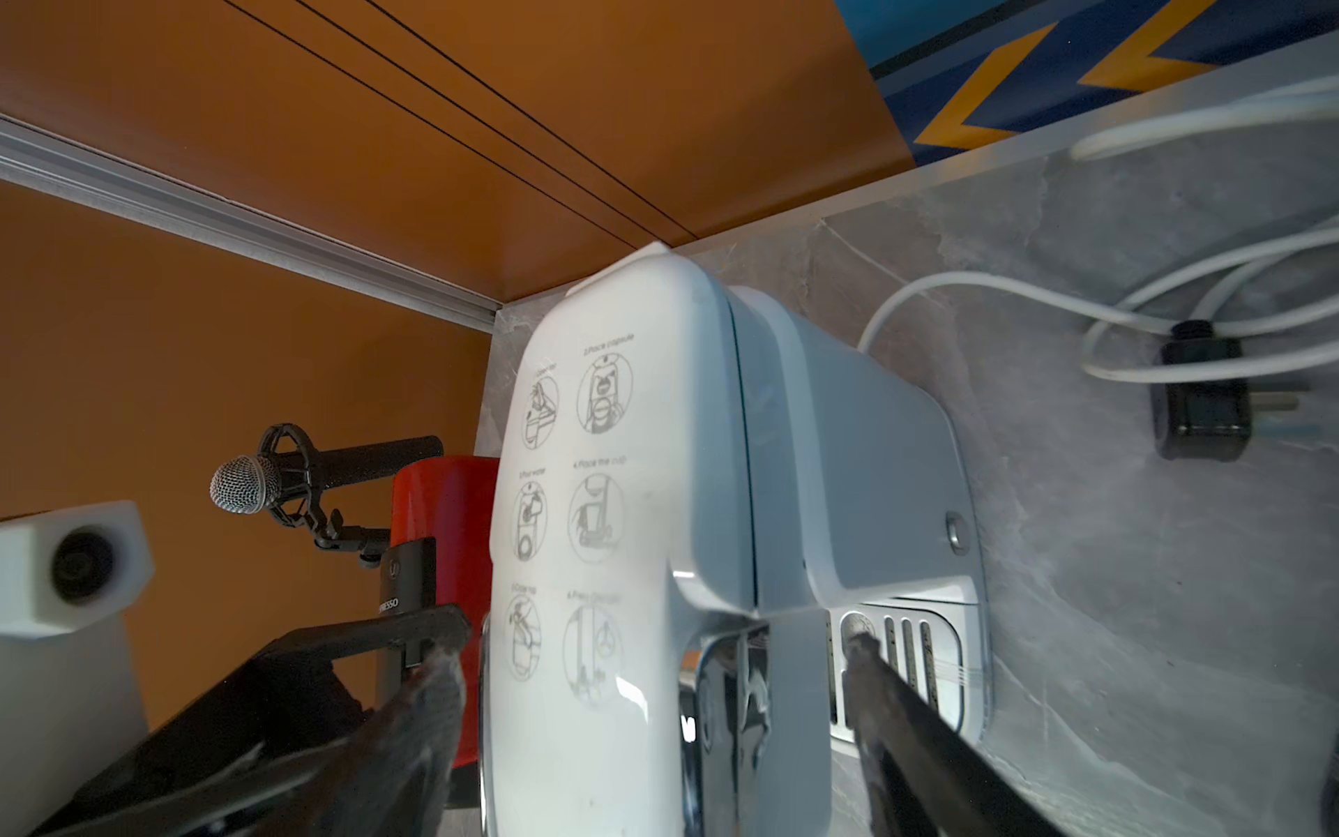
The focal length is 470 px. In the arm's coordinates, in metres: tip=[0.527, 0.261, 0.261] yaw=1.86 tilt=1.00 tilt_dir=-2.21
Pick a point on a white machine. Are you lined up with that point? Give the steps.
White machine: pixel (732, 498)
Spot straight below the gripper: (707, 663)
Offset right in the image ≈ 0.005 m
Offset up in the image ≈ 0.035 m
Image right, in the arm's axes = (cos(yaw), sin(yaw)) = (cos(1.86), sin(1.86)) = (-0.285, 0.958)
Image up, in the arm's axes = (-sin(yaw), cos(yaw)) = (-0.958, -0.285)
Move = offset right * image right + offset up * image up = 0.005 * (-0.285, 0.958) + 0.035 * (-0.958, -0.285) = (-0.035, -0.005) m
Target = tip + move = (0.527, 0.261) + (-0.035, -0.005) = (0.492, 0.256) m
Distance to move = sqrt((-0.035)^2 + (-0.005)^2) = 0.035 m
Lined up (within 0.02 m)? 0.035 >= 0.02, so no
